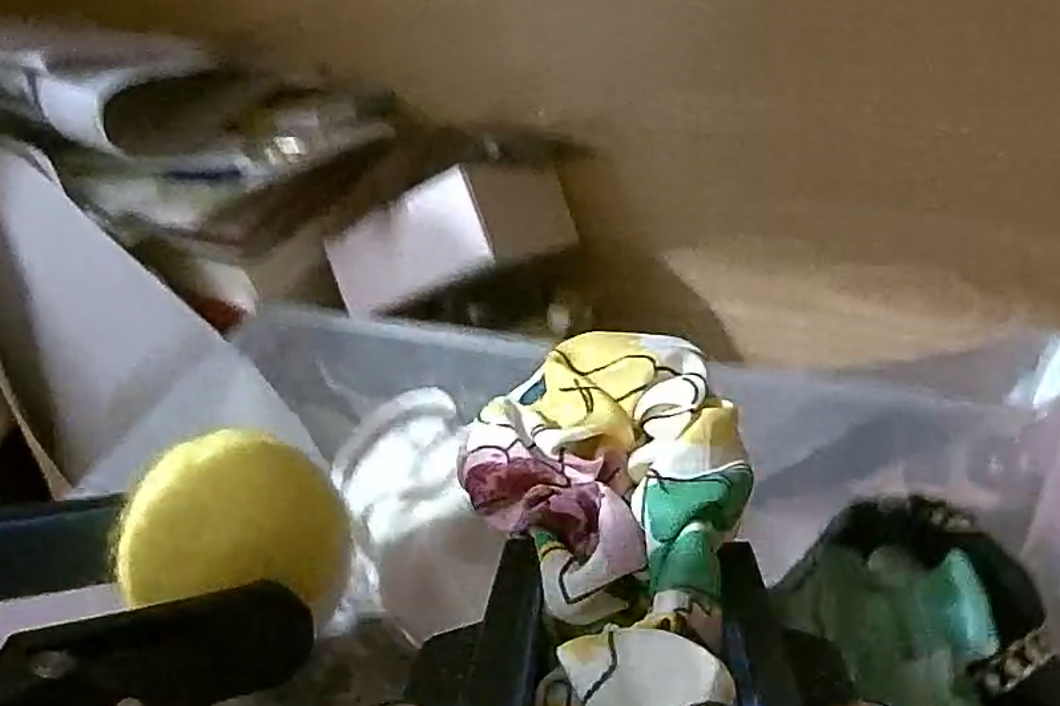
The true width of the white box at [478, 218] is 37 mm.
The span of the white box at [478, 218] along its longest direction is 95 mm.
The range from the camera to the floral patterned cloth is 128 mm.
Between the yellow plush ball and the white box at [478, 218], the one that lies farther from the camera is the white box.
